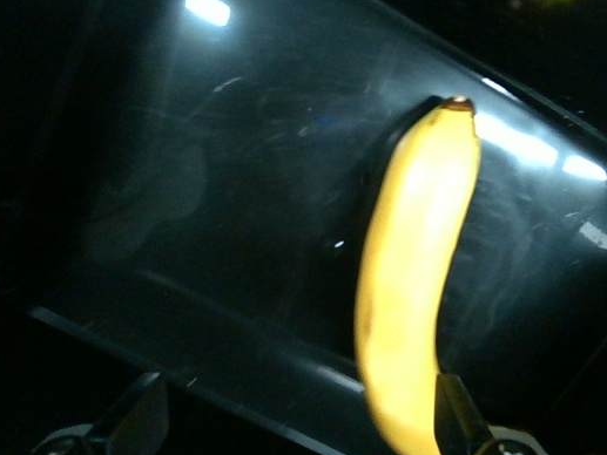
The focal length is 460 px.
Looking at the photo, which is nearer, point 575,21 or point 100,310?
point 575,21

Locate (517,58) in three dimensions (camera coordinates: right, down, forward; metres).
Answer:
(0.086, -0.069, 0.178)

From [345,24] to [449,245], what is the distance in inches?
4.24

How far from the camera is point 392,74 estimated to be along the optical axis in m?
0.20

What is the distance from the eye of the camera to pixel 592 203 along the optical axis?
0.691ft

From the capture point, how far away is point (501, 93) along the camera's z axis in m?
0.20

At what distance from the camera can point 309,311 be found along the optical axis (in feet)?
0.78

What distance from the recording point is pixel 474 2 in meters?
0.15

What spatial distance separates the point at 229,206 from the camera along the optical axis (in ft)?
0.74

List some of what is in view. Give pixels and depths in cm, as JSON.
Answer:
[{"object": "banana", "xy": [413, 271], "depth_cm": 18.5}, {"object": "tray floor", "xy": [244, 176], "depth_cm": 22.2}]

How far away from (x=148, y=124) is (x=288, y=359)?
5.44 inches

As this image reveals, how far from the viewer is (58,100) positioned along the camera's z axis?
21.9cm

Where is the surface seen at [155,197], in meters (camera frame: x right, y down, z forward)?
(-0.072, -0.015, 0.227)

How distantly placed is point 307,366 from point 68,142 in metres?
0.16

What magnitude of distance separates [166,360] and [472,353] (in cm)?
16.3

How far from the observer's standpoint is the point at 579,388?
231mm

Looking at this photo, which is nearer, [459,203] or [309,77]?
[459,203]
